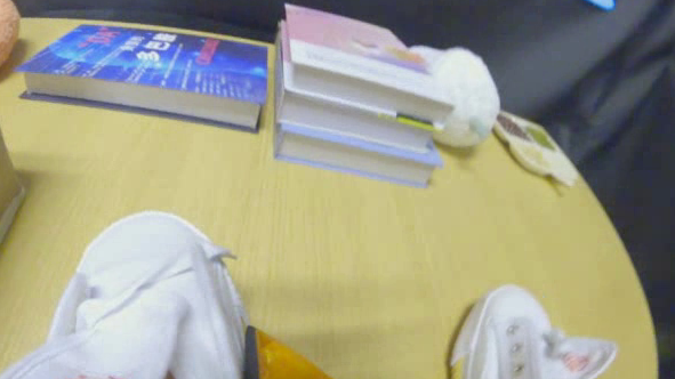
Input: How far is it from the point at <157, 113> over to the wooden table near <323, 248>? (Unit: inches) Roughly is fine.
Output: Around 8 inches.
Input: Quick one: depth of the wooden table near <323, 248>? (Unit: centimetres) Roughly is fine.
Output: About 27 centimetres.
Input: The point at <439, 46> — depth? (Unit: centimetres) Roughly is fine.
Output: Looks like 68 centimetres.
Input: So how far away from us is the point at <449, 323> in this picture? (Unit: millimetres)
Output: Its depth is about 255 millimetres.
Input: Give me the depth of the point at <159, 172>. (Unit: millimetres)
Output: Depth: 276 millimetres.
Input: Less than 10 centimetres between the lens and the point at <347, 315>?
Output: Nope
